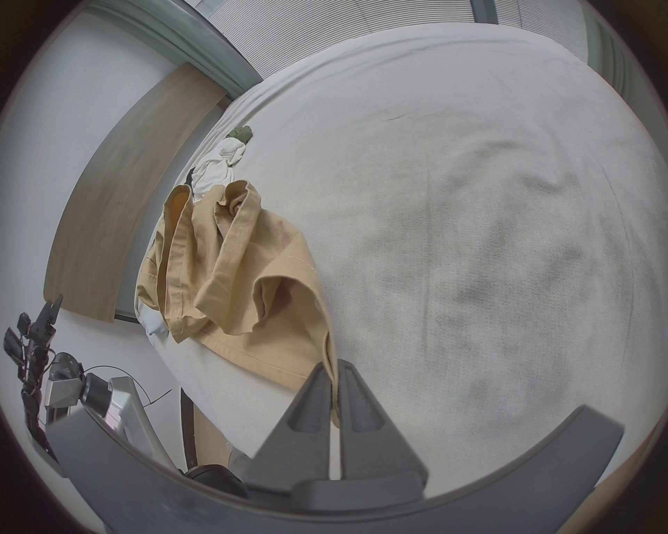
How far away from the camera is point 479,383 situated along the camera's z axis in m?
0.086

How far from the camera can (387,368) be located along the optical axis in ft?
0.384

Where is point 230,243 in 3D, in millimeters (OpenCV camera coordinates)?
(-93, -22, 149)

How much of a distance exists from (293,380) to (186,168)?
3.393ft

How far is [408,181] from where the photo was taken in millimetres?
153

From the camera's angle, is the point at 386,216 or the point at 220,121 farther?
the point at 220,121

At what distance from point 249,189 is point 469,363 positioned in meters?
0.231

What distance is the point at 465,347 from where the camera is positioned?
9.8 centimetres

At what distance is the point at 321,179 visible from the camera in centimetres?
20.7

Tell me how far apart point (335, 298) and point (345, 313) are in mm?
16

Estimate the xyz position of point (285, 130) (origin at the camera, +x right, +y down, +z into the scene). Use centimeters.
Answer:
(-9.5, -27.4, 29.9)

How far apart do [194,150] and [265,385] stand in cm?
127.6

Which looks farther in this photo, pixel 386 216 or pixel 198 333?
pixel 198 333

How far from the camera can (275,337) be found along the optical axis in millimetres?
147

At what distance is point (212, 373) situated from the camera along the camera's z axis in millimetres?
199

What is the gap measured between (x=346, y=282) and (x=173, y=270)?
20.4 centimetres

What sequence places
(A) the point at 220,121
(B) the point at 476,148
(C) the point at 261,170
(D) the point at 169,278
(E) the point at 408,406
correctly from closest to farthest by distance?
(E) the point at 408,406, (B) the point at 476,148, (D) the point at 169,278, (C) the point at 261,170, (A) the point at 220,121

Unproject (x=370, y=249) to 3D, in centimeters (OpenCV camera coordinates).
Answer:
(3.1, -1.6, 15.4)

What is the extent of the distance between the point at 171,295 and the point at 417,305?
262 millimetres

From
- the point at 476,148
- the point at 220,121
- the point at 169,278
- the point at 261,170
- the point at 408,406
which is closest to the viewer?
the point at 408,406

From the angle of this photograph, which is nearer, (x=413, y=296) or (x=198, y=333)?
(x=413, y=296)

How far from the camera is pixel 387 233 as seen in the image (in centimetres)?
15.1

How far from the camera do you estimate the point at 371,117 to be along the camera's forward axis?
20.2cm
